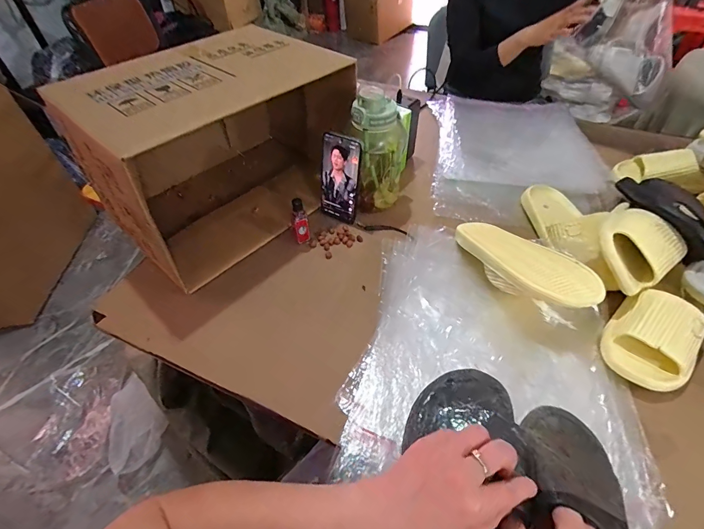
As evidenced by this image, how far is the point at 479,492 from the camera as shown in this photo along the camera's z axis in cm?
28.3

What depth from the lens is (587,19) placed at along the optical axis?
865 mm

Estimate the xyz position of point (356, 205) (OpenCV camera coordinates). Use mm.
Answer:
(8, -108, 683)

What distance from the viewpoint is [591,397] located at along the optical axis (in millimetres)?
458

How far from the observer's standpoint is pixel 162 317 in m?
0.556

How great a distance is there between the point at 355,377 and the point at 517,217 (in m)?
0.434

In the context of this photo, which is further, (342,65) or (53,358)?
(53,358)

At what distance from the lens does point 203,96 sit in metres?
0.491

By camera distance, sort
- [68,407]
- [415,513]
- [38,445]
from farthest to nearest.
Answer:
[68,407]
[38,445]
[415,513]

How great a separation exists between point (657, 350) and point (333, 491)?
446 mm

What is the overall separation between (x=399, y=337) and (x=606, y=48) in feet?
2.959

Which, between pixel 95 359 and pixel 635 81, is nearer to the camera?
pixel 635 81

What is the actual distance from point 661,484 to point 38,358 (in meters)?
1.769

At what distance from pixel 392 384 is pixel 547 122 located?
771 mm

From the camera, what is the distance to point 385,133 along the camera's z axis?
623 mm

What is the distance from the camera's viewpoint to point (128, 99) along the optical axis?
1.596 ft

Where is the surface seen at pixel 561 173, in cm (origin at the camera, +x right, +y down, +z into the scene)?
(43.9, -19.1, 77.2)

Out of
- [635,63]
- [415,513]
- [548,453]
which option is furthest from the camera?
[635,63]

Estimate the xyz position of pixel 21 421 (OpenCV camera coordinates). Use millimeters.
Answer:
(-1090, 516, 1213)

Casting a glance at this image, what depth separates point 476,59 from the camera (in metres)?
1.120

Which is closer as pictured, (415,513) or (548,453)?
(415,513)

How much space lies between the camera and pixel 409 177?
782 millimetres

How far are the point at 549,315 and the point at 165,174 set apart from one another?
2.340 ft
